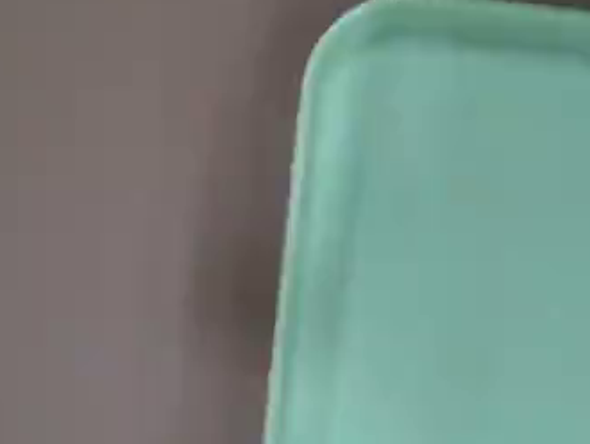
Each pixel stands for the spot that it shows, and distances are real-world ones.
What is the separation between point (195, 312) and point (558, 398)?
0.131m

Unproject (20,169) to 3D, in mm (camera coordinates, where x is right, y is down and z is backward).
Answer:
(-94, -18, -250)

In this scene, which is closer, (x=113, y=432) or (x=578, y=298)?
(x=578, y=298)

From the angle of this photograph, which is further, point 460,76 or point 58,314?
point 58,314

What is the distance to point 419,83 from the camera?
0.233 metres

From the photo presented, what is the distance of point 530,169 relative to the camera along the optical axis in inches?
9.07

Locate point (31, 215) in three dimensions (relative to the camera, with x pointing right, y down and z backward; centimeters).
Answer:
(-9.1, -0.2, -25.1)

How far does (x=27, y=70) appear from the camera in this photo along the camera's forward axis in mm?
248

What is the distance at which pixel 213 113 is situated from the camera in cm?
24.2

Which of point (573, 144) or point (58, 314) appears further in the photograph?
point (58, 314)

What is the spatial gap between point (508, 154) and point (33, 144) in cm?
16.3

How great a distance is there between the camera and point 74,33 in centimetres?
24.5

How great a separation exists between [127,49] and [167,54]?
0.53 inches

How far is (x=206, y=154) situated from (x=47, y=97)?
0.190 ft

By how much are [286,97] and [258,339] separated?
8.4 centimetres

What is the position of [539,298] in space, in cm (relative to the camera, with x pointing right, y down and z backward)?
(8.5, 2.6, -23.3)

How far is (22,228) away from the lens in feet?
0.826

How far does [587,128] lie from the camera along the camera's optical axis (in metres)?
0.227

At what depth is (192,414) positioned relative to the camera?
0.819ft

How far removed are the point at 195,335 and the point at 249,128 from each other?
2.94 inches

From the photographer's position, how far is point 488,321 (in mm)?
235
